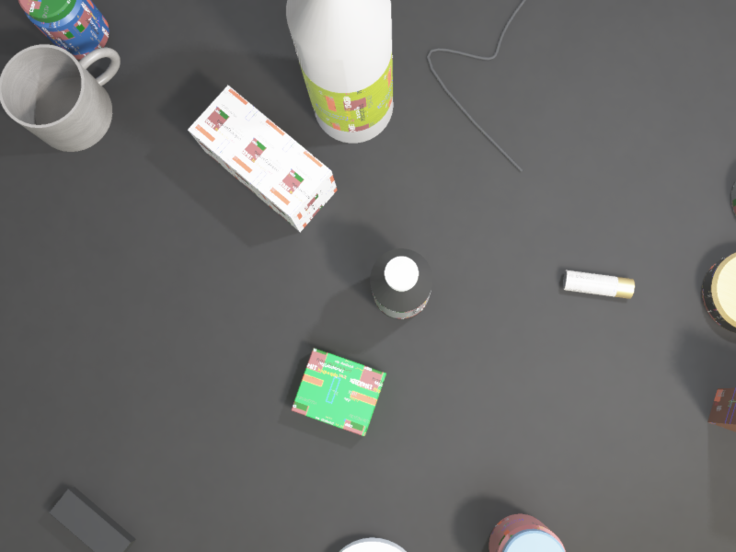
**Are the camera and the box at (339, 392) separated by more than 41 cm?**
yes

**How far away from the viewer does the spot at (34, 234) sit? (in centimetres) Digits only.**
92.4

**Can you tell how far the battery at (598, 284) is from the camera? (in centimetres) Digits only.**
87.2

